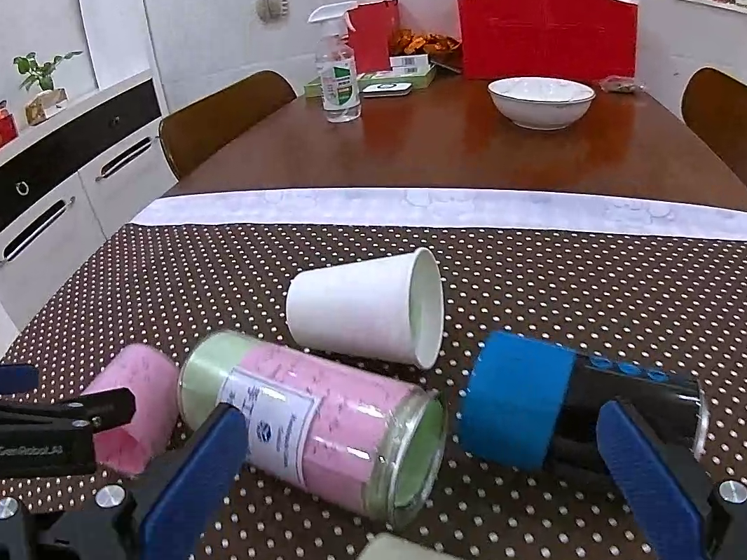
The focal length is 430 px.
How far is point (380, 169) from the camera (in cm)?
52.7
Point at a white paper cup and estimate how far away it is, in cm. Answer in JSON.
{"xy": [371, 308], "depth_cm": 23.8}
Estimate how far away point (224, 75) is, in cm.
119.6
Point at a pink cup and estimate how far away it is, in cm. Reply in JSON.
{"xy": [141, 369], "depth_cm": 21.6}
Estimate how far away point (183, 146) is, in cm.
70.6
